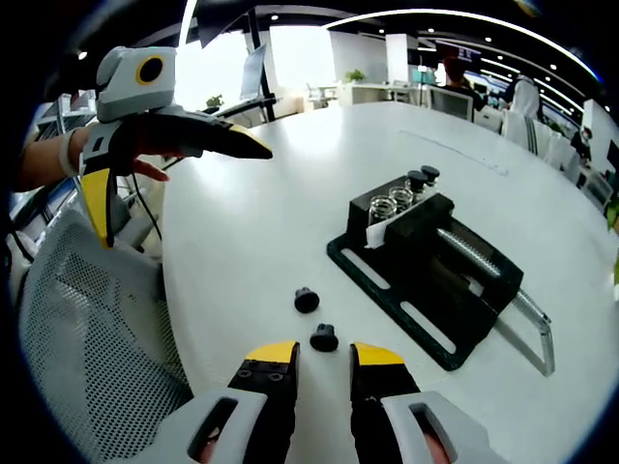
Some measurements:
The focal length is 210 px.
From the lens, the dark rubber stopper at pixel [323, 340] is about 4.8 inches away.
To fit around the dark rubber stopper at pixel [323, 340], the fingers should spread 0.6 inches.
